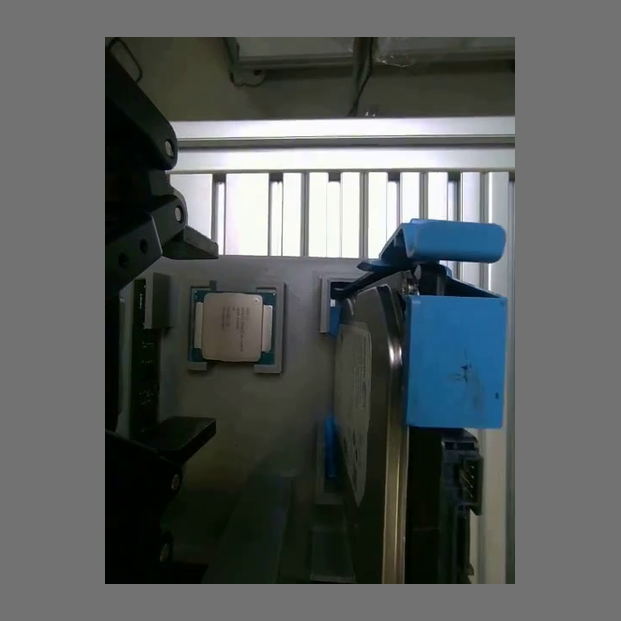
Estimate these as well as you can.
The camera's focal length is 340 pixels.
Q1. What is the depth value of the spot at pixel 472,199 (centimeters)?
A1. 22.5 cm

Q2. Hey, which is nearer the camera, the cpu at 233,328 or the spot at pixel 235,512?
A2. The spot at pixel 235,512

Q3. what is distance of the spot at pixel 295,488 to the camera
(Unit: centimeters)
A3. 21.8 cm

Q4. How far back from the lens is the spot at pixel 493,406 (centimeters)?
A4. 6.5 cm

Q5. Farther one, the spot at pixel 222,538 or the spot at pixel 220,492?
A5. The spot at pixel 220,492

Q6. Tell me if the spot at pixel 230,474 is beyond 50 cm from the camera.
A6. Nope

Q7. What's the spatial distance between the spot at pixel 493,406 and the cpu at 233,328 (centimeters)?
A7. 16.5 cm

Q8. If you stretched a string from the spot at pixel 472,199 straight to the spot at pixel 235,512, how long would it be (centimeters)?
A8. 24.1 cm

